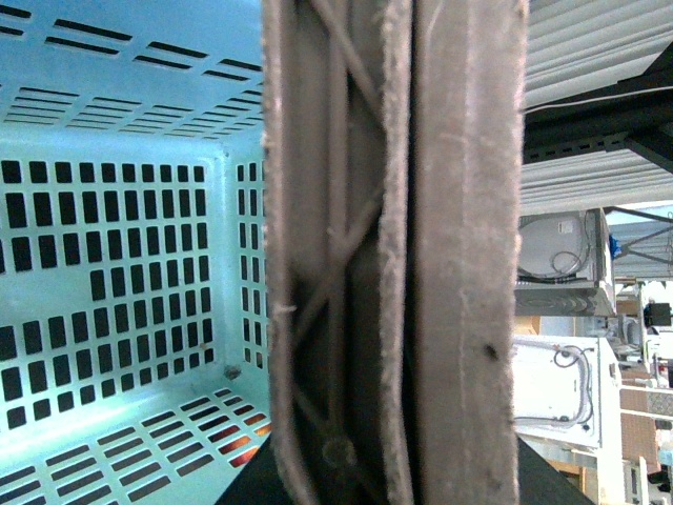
Question: How far away from the viewer does point 218,304 sit? Use inches.
Answer: 7.8 inches

Question: which is nearer, point 1,198 or point 213,189
Answer: point 1,198

Question: Is the distance from the camera to point 624,78 greater than the distance to point 82,319?
Answer: yes

Question: What is the distance between the camera and point 158,225? Use inches.
Answer: 6.9 inches

Question: What is the direct line distance between point 624,78 and point 158,225? Use inches.
Answer: 28.1 inches

Question: Please tell me the depth of point 73,136 as seen from the camera. Use inches.
Answer: 5.9 inches

Question: If you measured straight from point 73,136 to point 1,198 with a ruler, what would you get? Use inches.
Answer: 1.2 inches

Question: Find the real distance, not the image one, between point 218,304 and point 82,319. Use inches.
Answer: 2.3 inches

